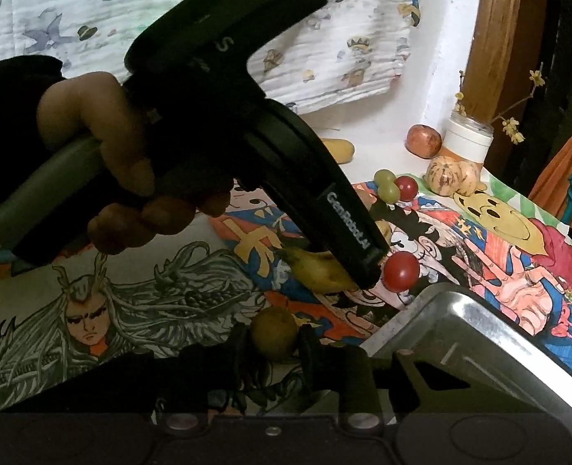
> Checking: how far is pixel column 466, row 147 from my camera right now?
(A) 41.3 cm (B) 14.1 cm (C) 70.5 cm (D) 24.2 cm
(A)
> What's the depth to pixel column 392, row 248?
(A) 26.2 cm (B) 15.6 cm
(A)
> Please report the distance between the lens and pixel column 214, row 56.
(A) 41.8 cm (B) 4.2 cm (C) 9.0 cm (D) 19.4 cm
(C)
